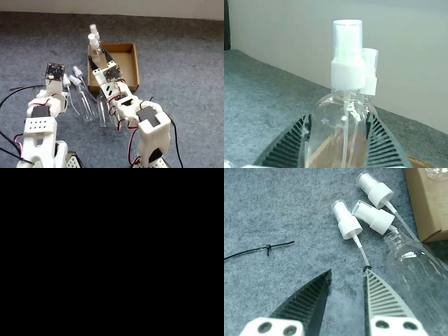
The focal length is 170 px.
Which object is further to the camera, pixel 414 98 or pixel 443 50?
pixel 414 98

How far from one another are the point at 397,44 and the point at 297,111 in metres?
0.228

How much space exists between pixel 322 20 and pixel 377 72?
17.8cm

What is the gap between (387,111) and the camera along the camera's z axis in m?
0.362

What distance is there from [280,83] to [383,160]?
1.201 ft

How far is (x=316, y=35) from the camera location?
42.0 centimetres

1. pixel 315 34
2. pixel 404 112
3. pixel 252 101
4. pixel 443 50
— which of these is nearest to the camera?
pixel 443 50

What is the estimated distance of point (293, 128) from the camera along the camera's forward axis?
0.103m

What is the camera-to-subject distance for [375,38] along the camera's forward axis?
0.347 metres

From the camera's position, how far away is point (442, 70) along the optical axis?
0.981ft

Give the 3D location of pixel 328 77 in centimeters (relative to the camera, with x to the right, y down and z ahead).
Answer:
(-2.0, -1.7, 43.0)

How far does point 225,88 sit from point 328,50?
0.231m

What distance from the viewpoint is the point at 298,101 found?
13.65 inches

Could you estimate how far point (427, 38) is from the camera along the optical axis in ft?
0.983

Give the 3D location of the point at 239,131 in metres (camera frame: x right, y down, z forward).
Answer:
(-0.135, 0.066, 0.245)

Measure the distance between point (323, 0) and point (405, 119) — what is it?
0.314 m

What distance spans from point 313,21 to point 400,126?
0.997 ft

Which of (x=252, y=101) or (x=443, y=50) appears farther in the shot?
(x=252, y=101)

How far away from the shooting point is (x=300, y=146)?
0.318 feet

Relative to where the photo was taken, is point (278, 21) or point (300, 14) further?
point (278, 21)

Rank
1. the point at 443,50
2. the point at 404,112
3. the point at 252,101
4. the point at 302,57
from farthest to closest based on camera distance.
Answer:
the point at 302,57
the point at 404,112
the point at 252,101
the point at 443,50

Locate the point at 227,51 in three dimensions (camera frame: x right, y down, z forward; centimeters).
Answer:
(-35.5, -10.6, 57.4)

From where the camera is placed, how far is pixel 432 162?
0.797 feet
